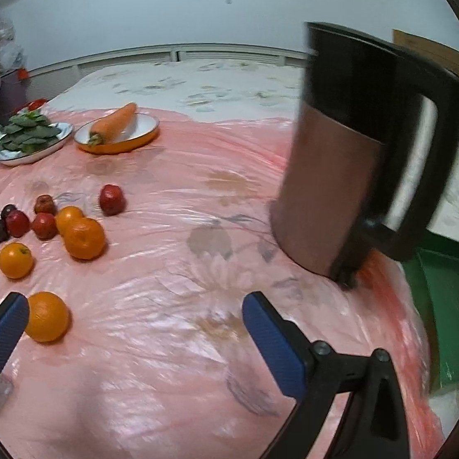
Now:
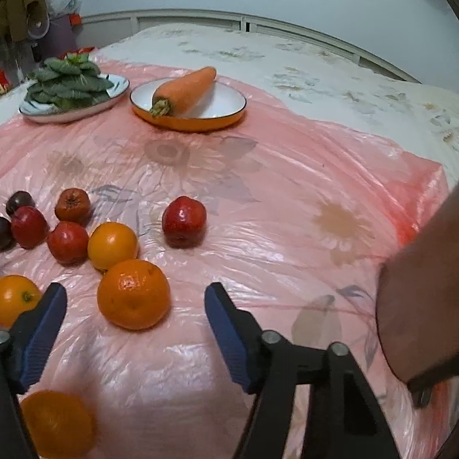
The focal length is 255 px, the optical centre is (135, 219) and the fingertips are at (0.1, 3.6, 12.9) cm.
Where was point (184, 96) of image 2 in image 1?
[110, 128]
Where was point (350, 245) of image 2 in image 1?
[235, 192]
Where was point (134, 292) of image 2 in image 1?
[82, 229]
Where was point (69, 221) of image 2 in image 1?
[43, 212]
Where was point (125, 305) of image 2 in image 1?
[78, 238]
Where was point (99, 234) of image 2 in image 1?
[62, 214]
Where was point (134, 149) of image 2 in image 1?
[79, 170]
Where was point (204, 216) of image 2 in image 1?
[122, 192]
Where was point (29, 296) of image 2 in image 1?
[24, 250]
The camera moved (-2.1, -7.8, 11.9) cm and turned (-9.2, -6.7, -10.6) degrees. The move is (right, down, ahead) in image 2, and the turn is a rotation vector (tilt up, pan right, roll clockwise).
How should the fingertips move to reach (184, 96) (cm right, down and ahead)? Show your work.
Same point in image 1: (110, 128)
Lens distortion: too large to triangulate
Estimated depth ≈ 29.0 cm
Right of the camera ≈ 6.1 cm
Down from the camera ≈ -15.5 cm
From the fingertips = (right, down, depth) - fingertips = (6.1, -15.5, 29.0) - (0.1, 3.6, 12.9) = (6.0, -19.1, 16.1) cm
Would closing now pinch that exact spot? no
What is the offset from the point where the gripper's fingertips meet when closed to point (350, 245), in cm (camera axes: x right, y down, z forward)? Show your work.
Same point in image 1: (235, 192)
Lens distortion: too large to triangulate
Estimated depth ≈ 16.8 cm
Right of the camera ≈ 19.4 cm
Down from the camera ≈ 2.3 cm
From the fingertips = (right, down, depth) - fingertips = (19.4, 2.3, 16.8) - (0.1, 3.6, 12.9) = (19.3, -1.3, 3.9) cm
Would closing now pinch that exact spot? no
